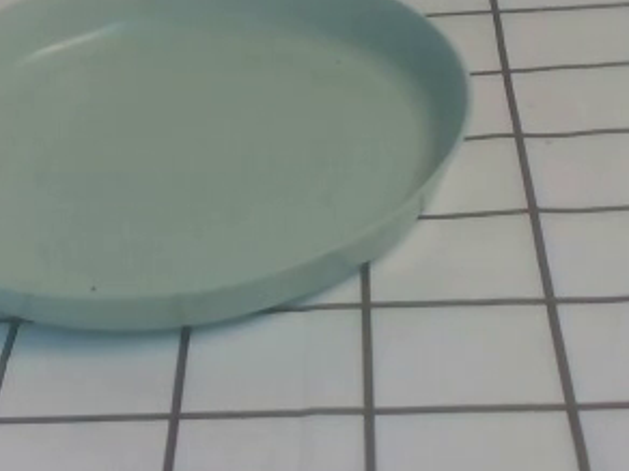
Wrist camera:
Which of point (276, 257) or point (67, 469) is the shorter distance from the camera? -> point (67, 469)
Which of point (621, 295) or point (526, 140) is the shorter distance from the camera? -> point (621, 295)
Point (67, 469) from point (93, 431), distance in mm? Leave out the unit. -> 14
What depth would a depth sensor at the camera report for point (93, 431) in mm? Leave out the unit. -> 321
